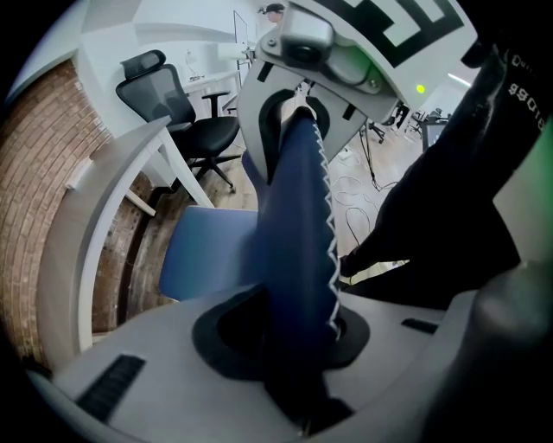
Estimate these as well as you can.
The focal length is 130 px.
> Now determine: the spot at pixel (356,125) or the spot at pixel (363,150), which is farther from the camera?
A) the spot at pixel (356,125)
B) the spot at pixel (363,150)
B
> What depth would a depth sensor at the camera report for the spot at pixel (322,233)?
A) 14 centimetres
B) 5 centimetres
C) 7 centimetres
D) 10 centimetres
C
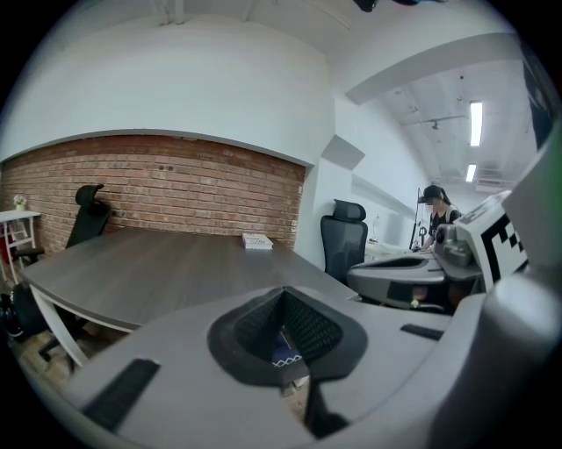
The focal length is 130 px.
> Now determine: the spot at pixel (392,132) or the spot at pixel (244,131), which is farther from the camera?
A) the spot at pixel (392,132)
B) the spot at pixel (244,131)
A
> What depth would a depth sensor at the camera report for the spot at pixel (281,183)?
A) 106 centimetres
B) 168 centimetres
A
